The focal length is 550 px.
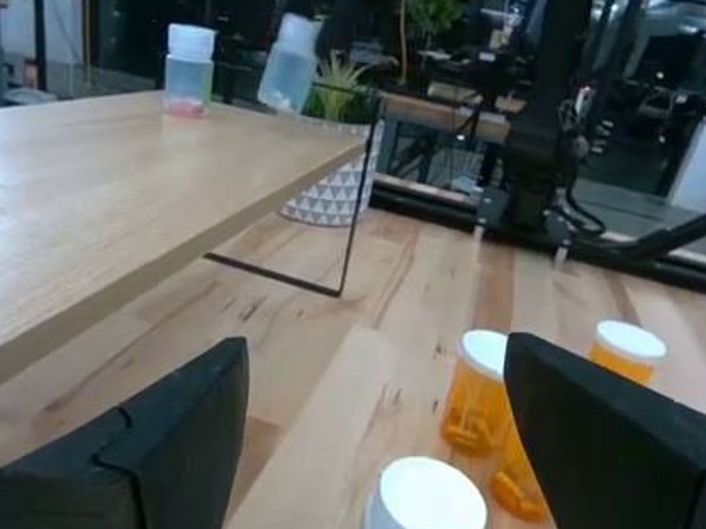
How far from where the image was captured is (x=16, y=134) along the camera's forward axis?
28.5 centimetres

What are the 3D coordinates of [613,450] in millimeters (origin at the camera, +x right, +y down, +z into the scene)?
(35, 25, 74)

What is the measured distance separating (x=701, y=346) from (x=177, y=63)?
0.550 metres

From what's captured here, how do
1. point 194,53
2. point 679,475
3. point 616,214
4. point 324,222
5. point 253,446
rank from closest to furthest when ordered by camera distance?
point 679,475, point 253,446, point 194,53, point 324,222, point 616,214

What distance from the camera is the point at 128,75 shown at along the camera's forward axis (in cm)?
399.5

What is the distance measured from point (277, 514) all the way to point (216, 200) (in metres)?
0.161

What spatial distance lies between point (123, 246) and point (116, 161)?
105 mm

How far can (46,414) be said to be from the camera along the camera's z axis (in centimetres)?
30.6

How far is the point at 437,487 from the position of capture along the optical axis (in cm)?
20.0

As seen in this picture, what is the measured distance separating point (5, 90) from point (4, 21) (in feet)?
1.988

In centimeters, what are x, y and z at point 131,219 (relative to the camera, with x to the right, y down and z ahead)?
(-8.7, -1.8, 21.2)

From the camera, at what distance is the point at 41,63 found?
362.4 centimetres

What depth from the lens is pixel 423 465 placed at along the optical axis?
0.209 meters

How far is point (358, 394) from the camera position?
15.03 inches

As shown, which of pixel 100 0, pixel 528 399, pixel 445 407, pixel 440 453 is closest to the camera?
pixel 528 399

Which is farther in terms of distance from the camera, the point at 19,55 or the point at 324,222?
the point at 19,55

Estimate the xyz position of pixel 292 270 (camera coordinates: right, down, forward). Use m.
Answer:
(-0.060, 0.006, 0.542)

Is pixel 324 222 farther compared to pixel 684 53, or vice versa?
pixel 684 53

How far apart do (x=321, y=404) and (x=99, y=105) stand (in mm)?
260

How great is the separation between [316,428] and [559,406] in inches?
10.76

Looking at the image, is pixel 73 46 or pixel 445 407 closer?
pixel 445 407

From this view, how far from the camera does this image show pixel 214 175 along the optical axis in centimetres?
28.5

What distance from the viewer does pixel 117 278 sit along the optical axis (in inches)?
6.63
